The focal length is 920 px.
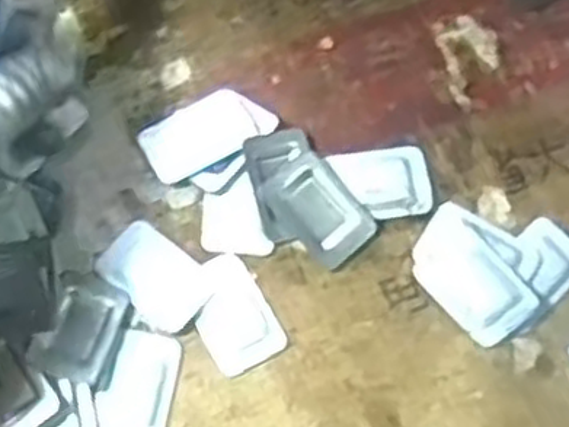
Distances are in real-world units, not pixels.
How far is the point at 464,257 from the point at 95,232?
0.135m

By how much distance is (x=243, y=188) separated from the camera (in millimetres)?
342

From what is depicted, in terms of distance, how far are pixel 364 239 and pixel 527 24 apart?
11.1cm

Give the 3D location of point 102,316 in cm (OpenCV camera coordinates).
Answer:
(-6.5, 3.7, 32.0)

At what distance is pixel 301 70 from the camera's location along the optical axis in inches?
14.48

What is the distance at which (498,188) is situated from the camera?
0.366 meters

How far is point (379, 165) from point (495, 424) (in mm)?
103

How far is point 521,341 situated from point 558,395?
0.076ft

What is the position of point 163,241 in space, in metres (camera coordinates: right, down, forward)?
(-0.044, 0.010, 0.335)

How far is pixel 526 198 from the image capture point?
36.8cm

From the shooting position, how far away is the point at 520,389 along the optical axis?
0.351 meters

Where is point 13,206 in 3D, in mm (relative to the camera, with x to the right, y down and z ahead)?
(-98, -3, 324)

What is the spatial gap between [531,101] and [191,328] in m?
0.158

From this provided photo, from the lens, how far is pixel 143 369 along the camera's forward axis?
320 mm

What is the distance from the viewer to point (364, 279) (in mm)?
348

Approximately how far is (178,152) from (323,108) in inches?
2.36

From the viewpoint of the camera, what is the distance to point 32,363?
305 mm

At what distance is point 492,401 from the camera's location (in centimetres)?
34.9
